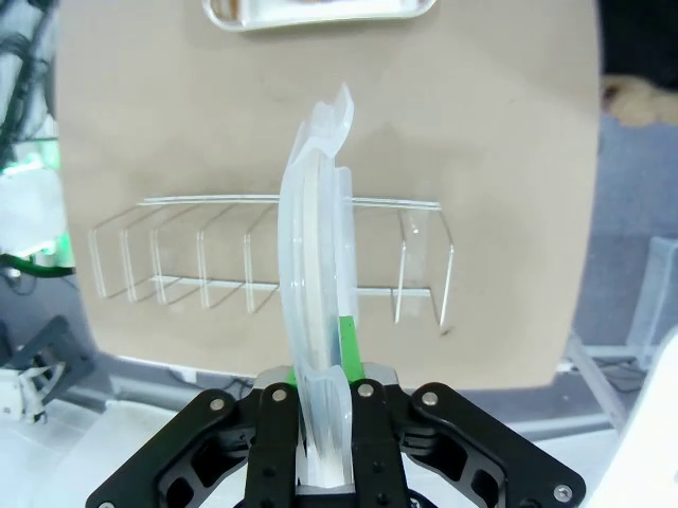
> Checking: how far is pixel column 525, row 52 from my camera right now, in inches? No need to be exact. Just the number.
11
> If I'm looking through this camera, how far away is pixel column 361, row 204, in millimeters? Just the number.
347
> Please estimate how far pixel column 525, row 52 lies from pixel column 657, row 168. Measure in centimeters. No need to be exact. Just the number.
129
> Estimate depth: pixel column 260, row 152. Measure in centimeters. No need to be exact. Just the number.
35
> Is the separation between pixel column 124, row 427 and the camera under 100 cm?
Nope
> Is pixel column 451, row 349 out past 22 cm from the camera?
Yep
